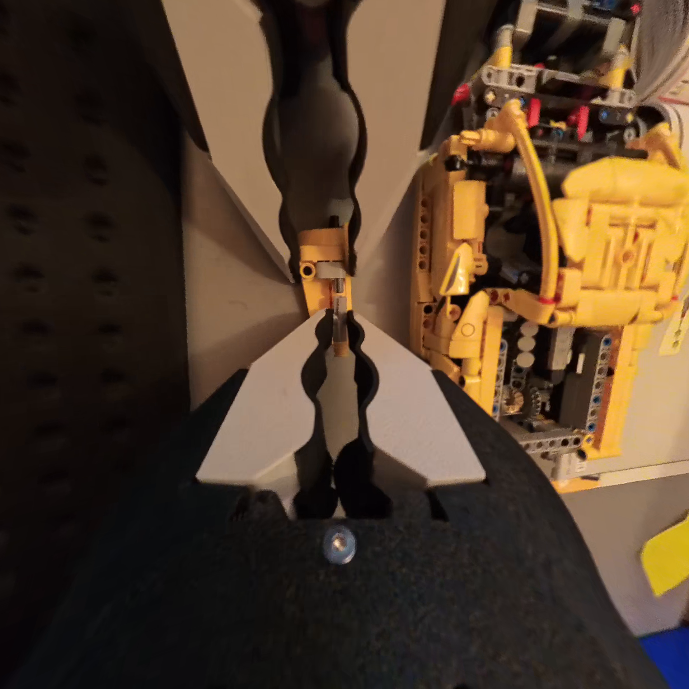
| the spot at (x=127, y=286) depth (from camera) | 12 centimetres |
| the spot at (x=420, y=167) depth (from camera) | 15 centimetres |
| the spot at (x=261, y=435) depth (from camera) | 7 centimetres |
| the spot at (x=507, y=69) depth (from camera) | 13 centimetres |
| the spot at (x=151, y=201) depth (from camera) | 12 centimetres |
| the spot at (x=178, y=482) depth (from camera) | 6 centimetres |
